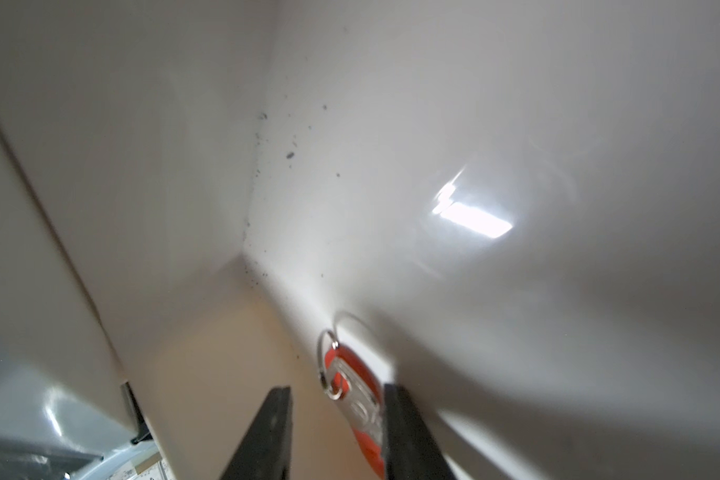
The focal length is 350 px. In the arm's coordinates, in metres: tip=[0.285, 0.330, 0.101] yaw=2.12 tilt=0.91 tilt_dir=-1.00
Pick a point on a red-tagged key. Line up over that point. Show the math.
Red-tagged key: pixel (358, 405)
Spot straight below the gripper: (368, 377)
Offset right in the image ≈ -0.003 m
Offset up in the image ≈ -0.016 m
Image right, in the arm's axes = (cos(yaw), sin(yaw)) = (cos(2.12), sin(2.12)) = (-0.522, 0.853)
Image up, in the arm's axes = (-sin(yaw), cos(yaw)) = (-0.853, -0.522)
Move = offset right × image right + offset up × image up = -0.003 × (-0.522, 0.853) + (-0.016) × (-0.853, -0.522) = (0.015, 0.006) m
New position = tip + move = (0.285, 0.330) + (0.015, 0.006) = (0.300, 0.336) m
Length of the move = √(0.015² + 0.006²) = 0.016 m
Lined up before moving (within 0.02 m)? 0.016 < 0.02, so yes
